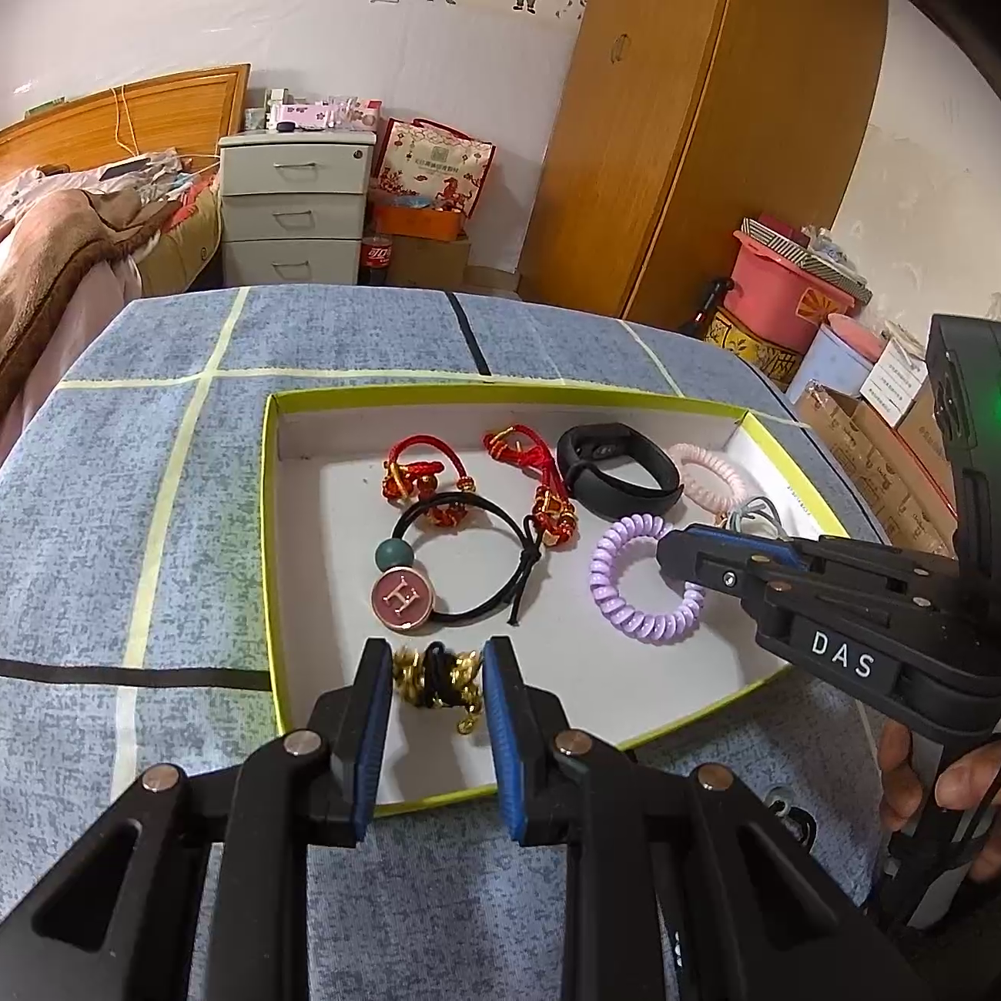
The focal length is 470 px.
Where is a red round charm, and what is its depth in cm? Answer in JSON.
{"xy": [401, 599], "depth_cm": 14.9}
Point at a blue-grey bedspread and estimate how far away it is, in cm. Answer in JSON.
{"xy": [379, 915], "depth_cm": 9.4}
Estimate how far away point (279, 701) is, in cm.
9.9
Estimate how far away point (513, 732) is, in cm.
7.7
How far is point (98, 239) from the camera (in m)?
0.48
